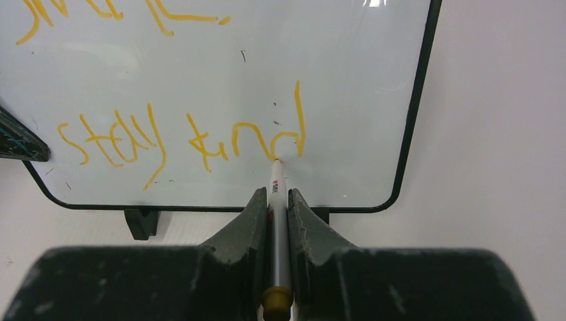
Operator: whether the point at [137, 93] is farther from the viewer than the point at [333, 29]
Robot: Yes
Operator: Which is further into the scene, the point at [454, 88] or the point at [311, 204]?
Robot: The point at [454, 88]
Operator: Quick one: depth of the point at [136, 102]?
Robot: 8.3 inches
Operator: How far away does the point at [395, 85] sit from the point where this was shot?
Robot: 7.6 inches
